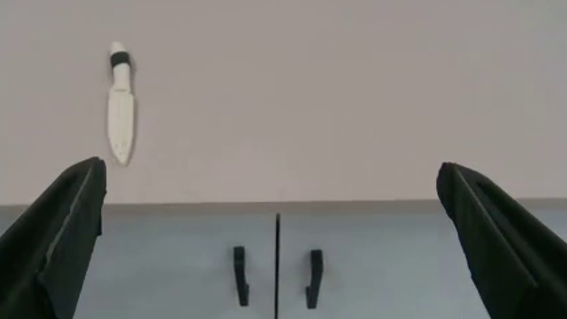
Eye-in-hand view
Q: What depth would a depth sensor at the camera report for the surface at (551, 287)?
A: Approximately 8.3cm.
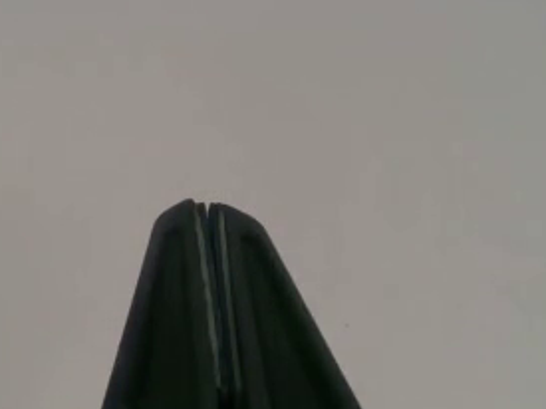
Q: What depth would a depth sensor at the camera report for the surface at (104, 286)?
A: Approximately 31.4cm.
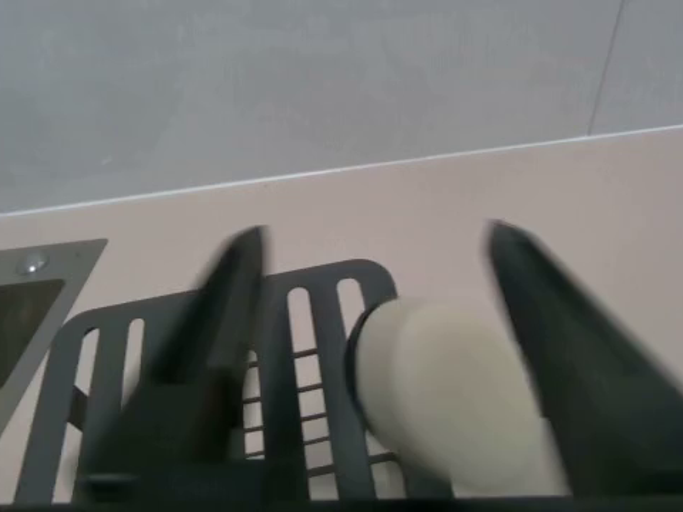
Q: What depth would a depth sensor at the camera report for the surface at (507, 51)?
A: Approximately 48.3cm.
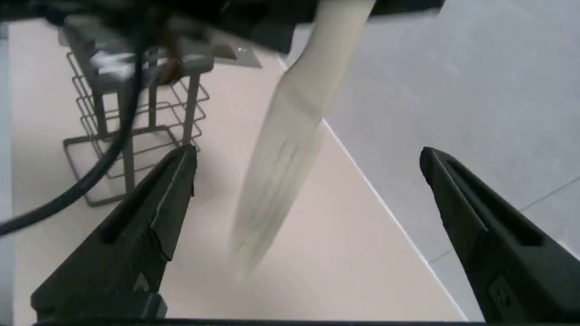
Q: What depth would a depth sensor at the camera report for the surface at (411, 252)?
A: Approximately 55.8cm.
